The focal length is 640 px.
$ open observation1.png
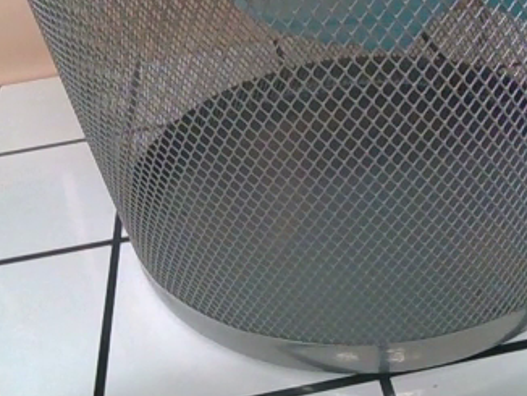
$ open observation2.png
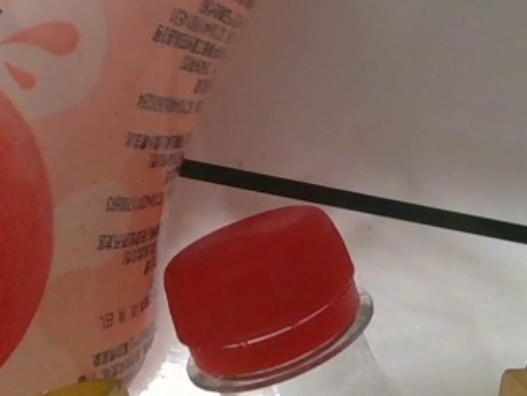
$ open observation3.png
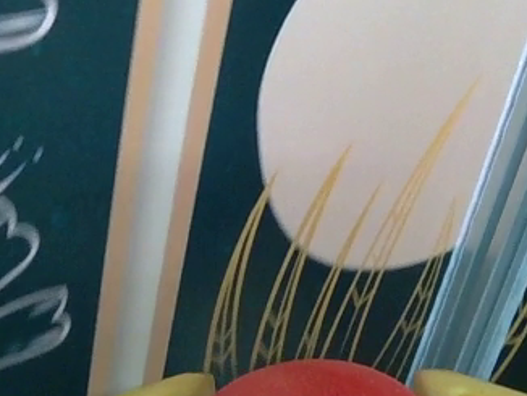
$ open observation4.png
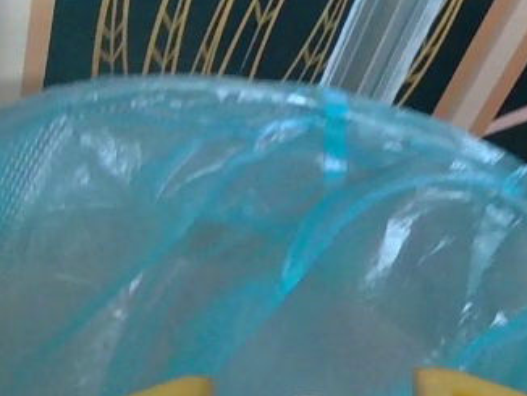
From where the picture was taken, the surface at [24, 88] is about 35 cm away.
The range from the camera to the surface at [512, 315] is 24 cm.
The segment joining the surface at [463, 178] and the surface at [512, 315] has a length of 6 cm.
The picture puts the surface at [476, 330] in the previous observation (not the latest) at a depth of 46 cm.
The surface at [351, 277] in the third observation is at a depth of 42 cm.
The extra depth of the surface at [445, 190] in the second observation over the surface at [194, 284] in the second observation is 3 cm.
